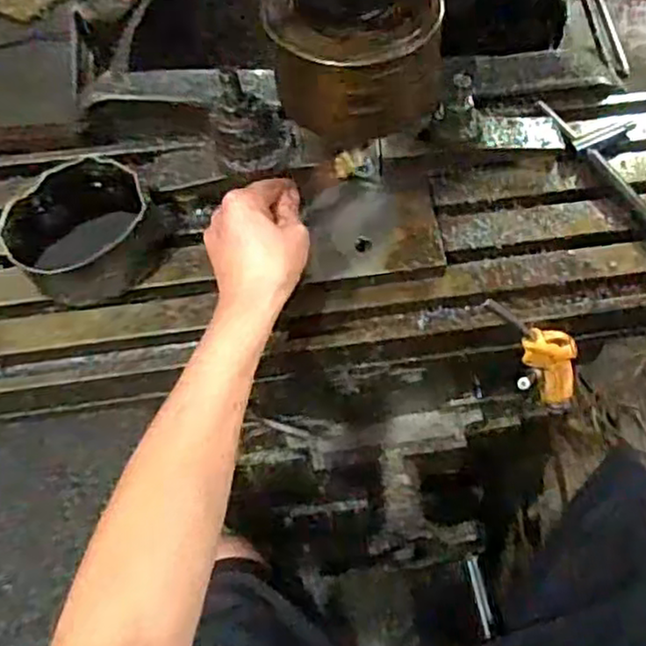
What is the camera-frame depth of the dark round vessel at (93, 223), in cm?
56.7
